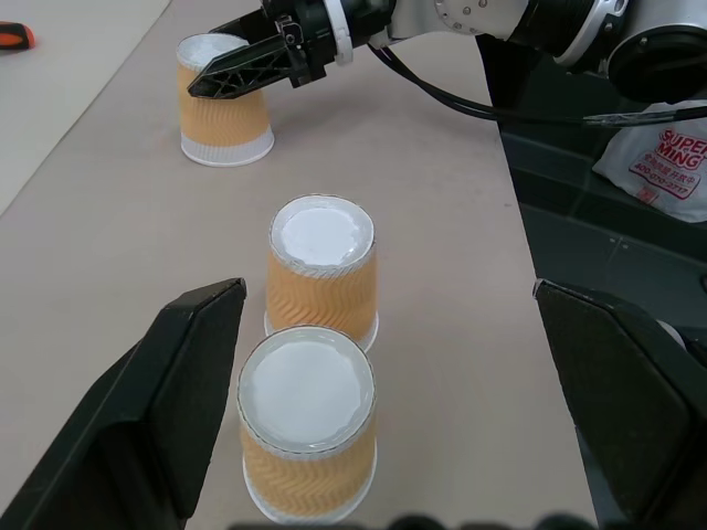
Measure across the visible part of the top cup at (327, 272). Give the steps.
Actual span ≈ 5.5 cm
Opposite edges: (269, 270), (376, 274)
Span in pixels = √((376 - 269)² + (274 - 270)²) = 107 px
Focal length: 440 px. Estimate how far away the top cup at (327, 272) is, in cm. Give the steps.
Depth = focal length × actual span / span in pixels = 440 × 5.5 / 107 = 22.6 cm
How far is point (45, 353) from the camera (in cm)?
25.5
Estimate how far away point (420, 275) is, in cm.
31.3
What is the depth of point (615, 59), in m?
0.29
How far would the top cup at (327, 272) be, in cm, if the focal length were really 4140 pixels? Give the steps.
Depth = focal length × actual span / span in pixels = 4140 × 5.5 / 107 = 212.8 cm
